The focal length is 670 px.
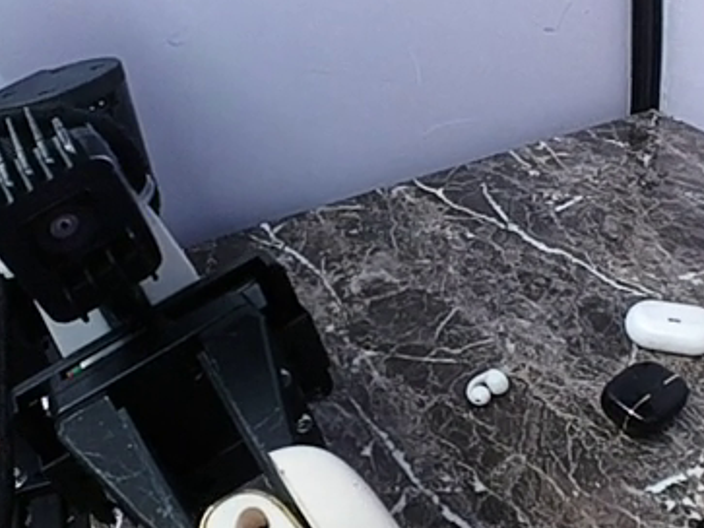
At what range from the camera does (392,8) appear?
0.643 m

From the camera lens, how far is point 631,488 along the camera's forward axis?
1.101 ft

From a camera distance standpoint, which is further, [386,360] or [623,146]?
[623,146]

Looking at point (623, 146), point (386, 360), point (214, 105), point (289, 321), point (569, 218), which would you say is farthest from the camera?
point (623, 146)

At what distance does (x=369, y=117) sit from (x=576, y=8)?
29.5cm

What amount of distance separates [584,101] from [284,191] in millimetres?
401

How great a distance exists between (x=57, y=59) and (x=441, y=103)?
404 mm

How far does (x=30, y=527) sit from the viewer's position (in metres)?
0.357

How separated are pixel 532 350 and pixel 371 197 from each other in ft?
0.880

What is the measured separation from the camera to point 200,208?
66.5 centimetres

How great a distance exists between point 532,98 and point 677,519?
1.837ft

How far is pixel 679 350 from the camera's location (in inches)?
16.11

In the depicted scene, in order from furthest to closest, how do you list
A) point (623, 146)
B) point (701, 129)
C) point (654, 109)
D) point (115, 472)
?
point (654, 109), point (701, 129), point (623, 146), point (115, 472)

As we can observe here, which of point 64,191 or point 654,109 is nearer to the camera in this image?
point 64,191

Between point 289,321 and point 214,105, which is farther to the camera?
point 214,105

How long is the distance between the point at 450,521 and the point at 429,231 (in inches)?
11.87

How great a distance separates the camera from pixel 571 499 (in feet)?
1.107

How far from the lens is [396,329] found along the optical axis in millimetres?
483

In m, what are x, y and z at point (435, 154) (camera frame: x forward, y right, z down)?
(0.744, 0.095, -0.124)

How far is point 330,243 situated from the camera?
23.40 inches

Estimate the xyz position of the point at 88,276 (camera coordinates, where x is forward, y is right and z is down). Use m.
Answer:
(0.160, -0.067, 0.003)

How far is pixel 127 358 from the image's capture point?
0.189m

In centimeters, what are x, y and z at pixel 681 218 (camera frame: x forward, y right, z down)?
(55.5, 30.0, -4.0)
